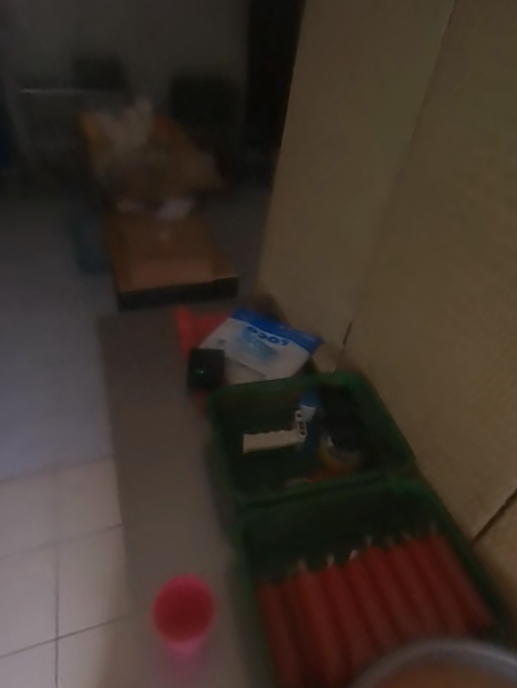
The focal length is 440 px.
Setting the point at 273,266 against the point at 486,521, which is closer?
the point at 486,521

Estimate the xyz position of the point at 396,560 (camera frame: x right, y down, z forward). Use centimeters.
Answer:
(21.1, 33.1, 67.1)

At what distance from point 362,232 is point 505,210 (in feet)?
1.718

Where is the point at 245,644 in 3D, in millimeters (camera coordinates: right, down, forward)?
(-33, 752, 1101)

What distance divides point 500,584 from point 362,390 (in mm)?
394

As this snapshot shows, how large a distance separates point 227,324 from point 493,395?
683 millimetres

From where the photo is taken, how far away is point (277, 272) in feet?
4.217

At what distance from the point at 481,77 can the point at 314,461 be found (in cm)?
77.5

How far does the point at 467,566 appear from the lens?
0.699m

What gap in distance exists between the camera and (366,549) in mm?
688

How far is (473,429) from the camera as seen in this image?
0.676 meters

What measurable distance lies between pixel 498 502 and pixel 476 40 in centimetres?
73.7

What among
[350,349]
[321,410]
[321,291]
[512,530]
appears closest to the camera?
[512,530]

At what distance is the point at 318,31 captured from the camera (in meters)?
1.071

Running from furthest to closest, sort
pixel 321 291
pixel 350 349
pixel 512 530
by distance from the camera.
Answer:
pixel 321 291 → pixel 350 349 → pixel 512 530

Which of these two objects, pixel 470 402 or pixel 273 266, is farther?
pixel 273 266

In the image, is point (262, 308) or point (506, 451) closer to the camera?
point (506, 451)

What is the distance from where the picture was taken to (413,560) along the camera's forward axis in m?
0.665

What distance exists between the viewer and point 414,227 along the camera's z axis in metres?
0.900

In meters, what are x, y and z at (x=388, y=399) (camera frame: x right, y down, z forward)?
(0.267, 0.114, 0.901)

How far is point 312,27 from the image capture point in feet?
3.538

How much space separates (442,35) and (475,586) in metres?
0.879

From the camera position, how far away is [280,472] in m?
0.917
